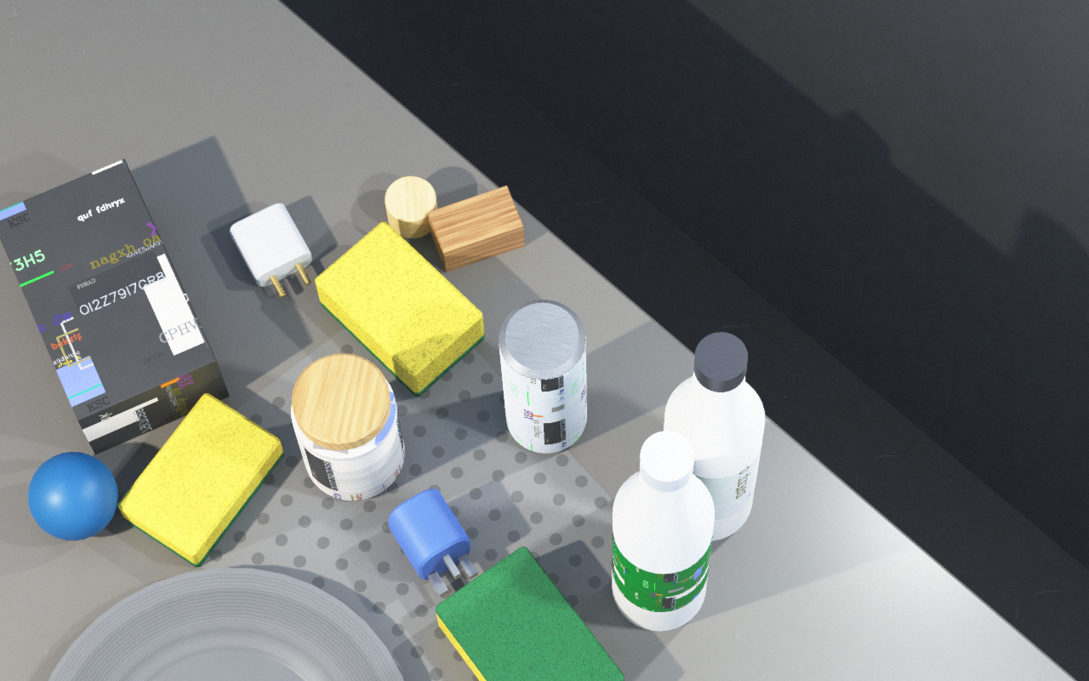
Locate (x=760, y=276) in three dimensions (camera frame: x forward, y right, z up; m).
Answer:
(2.385, 0.204, 0.061)

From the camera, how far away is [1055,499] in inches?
88.31

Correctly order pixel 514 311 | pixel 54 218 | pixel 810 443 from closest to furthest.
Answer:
pixel 514 311 → pixel 54 218 → pixel 810 443

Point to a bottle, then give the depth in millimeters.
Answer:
(662,536), 1453 millimeters

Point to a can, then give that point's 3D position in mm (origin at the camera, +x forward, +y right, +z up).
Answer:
(544, 375), at (1526, 0, -21)

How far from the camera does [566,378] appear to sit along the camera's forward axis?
5.041 ft

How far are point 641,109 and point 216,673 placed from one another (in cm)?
88.7

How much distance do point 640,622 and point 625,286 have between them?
869 mm

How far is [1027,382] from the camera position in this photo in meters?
2.112

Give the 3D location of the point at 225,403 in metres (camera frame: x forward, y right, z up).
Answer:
(1.666, -0.211, -0.042)

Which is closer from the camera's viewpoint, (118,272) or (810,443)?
(118,272)

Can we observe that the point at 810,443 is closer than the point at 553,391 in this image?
No

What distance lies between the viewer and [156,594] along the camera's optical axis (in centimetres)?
159.7

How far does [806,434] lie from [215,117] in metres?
0.810

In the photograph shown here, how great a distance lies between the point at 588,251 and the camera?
2443 millimetres

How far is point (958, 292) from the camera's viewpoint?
2.086 m

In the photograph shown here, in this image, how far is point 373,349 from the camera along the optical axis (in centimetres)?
166.1

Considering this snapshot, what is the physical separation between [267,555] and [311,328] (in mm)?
162

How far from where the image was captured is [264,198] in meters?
1.726
